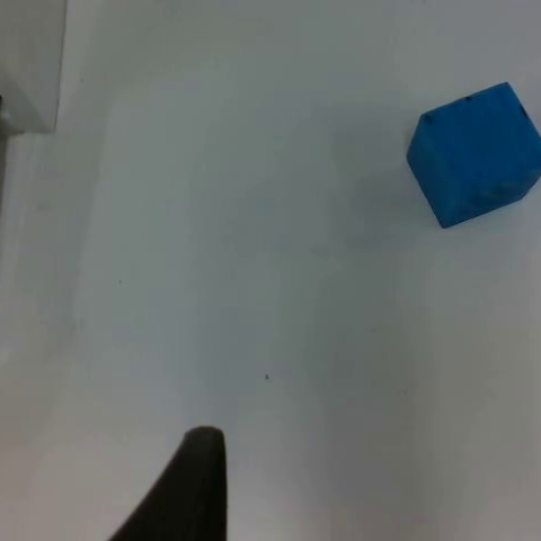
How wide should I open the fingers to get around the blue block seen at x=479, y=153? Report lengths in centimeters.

roughly 6.8cm

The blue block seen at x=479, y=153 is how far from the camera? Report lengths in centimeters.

roughly 34.6cm

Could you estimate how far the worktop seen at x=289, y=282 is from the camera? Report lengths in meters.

roughly 0.387m

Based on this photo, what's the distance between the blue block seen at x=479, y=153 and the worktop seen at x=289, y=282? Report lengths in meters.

roughly 0.120m

